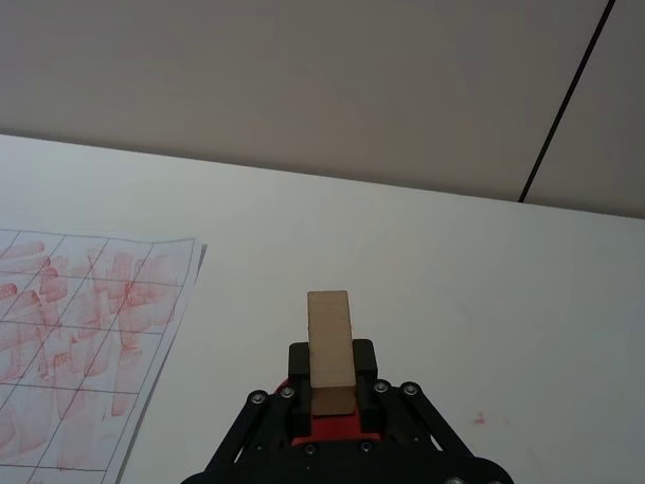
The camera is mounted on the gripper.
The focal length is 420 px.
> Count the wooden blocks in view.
There is one wooden block.
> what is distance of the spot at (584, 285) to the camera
29.2 centimetres.
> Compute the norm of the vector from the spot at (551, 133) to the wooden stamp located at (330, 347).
27.3 centimetres.
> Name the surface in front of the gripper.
A plain white tabletop.
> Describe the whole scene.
A black gripper holds a light wooden block above a white surface. To the left lies a white paper with a drawn grid and many smudged red marks, and a plain greyish wall with a dark diagonal line is behind.
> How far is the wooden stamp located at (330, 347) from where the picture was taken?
16.3 centimetres.
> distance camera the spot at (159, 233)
29.8 centimetres.
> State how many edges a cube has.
A cube has twelve edges.
